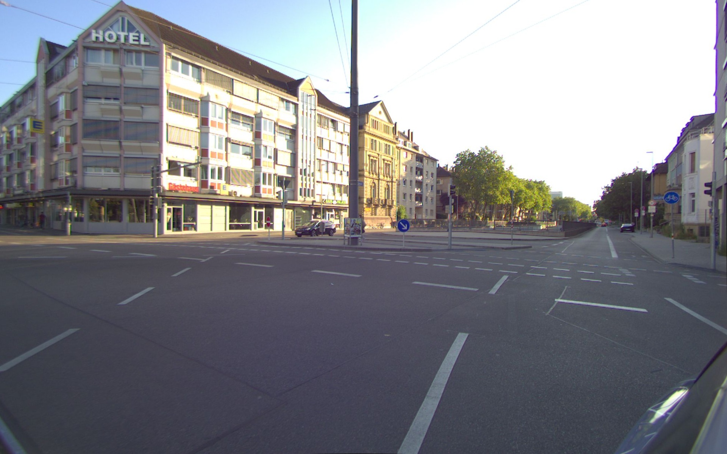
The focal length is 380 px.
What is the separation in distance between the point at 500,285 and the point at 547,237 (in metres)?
25.3

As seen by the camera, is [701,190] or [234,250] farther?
[701,190]

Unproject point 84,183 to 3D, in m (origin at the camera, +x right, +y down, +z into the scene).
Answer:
(-23.78, -3.29, 32.59)

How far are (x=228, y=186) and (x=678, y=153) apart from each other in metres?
71.3

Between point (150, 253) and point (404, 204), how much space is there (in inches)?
2588

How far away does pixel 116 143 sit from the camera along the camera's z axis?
32614 mm

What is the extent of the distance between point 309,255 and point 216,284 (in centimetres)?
597

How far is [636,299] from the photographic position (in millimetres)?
7386

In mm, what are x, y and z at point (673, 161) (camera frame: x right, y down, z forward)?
(56414, -10547, 67427)

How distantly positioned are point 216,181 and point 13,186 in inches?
1122

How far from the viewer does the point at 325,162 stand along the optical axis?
163ft

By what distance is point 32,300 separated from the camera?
20.9 ft

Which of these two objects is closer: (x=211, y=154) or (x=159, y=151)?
(x=159, y=151)

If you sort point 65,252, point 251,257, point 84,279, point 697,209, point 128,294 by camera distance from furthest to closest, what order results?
point 697,209, point 65,252, point 251,257, point 84,279, point 128,294

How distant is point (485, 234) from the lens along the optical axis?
3250 cm

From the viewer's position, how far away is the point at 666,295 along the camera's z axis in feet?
25.9

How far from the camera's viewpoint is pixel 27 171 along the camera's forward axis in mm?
44093

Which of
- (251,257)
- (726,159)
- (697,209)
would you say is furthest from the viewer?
(697,209)

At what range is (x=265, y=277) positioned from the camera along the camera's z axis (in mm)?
8914

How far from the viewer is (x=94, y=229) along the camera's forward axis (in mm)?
33325

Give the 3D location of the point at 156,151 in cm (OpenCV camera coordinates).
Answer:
(-1799, -608, 3342)

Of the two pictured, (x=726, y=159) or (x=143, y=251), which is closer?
(x=143, y=251)

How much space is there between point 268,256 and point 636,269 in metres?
12.3
